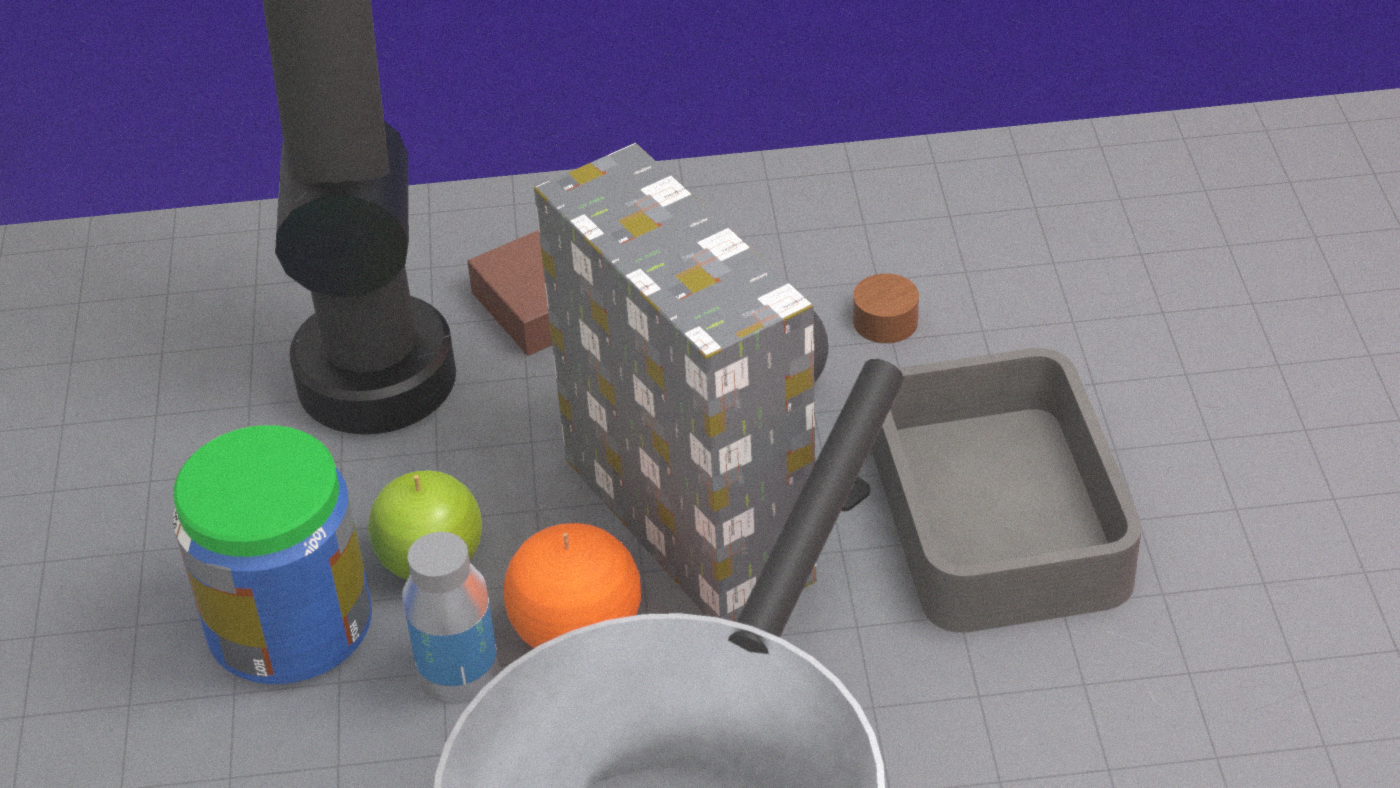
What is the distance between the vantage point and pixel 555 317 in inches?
49.54

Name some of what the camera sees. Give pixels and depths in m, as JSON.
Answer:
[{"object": "tray", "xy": [1006, 492], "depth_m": 1.307}, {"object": "jar", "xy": [272, 554], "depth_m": 1.166}]

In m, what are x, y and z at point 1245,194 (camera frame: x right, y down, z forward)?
(0.348, -0.127, 1.491)

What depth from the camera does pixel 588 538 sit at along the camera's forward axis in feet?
3.972

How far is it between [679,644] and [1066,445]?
0.320 metres

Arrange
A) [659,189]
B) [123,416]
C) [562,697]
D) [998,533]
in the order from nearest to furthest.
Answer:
1. [562,697]
2. [659,189]
3. [998,533]
4. [123,416]

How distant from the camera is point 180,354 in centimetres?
142.4

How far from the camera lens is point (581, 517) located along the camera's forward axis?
4.301 feet

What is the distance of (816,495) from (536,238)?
37.6 cm

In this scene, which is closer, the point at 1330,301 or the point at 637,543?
the point at 637,543

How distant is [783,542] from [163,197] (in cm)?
210.2

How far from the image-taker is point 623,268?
115.4cm

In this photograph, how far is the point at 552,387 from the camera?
4.556 ft

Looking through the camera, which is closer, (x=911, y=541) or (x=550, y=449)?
(x=911, y=541)

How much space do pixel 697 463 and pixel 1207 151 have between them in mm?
521

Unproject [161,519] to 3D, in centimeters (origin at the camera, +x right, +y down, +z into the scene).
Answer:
(-30.5, 7.1, 132.4)

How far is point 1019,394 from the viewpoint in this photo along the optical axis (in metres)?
1.344

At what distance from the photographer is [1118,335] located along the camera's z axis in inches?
55.13
